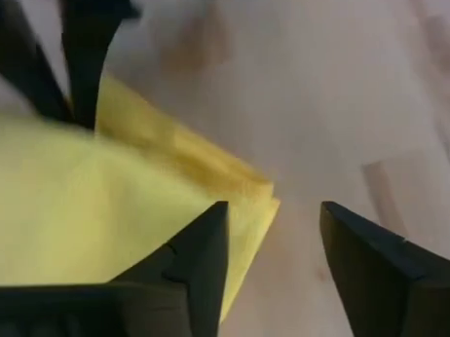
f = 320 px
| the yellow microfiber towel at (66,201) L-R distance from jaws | 9.1 cm to the left |
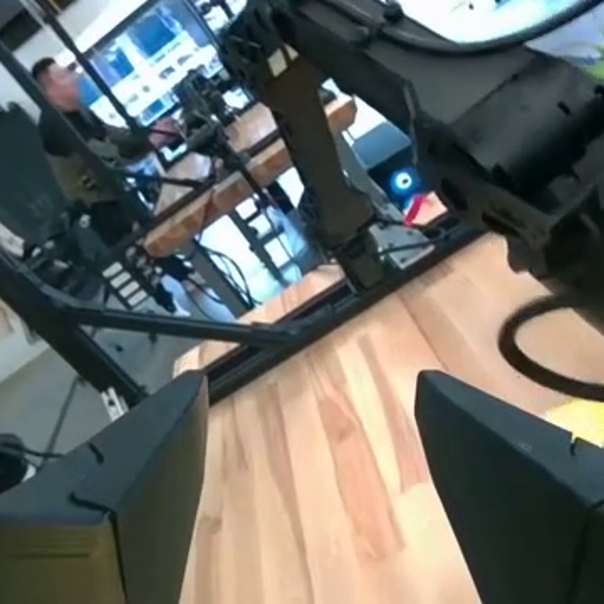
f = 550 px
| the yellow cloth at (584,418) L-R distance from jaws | 22.7 cm to the right |
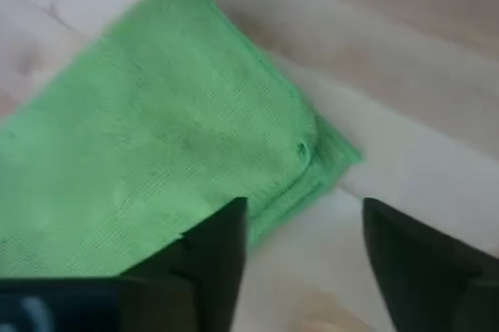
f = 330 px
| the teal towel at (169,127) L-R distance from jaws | 7.1 cm to the left |
